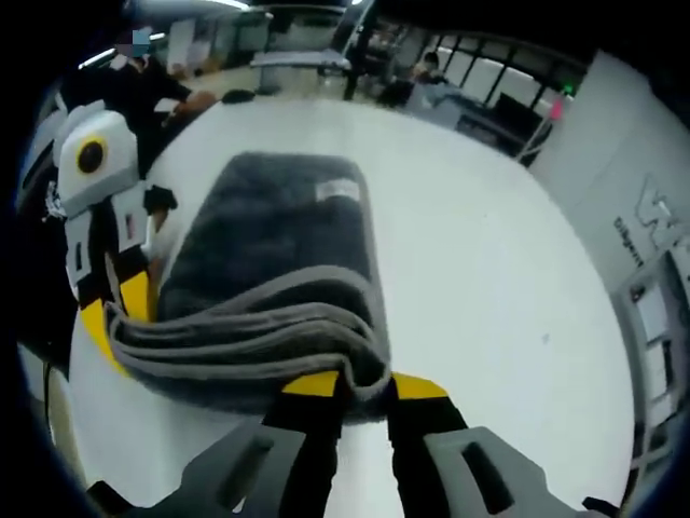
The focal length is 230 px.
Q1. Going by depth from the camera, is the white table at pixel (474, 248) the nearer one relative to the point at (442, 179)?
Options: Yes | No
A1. Yes

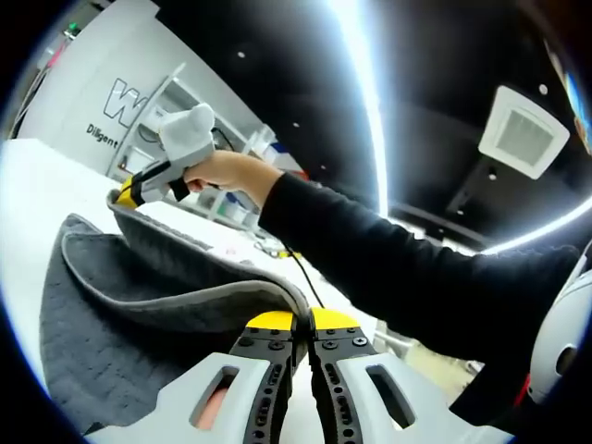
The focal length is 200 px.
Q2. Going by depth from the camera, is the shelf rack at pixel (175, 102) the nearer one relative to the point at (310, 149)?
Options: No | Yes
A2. Yes

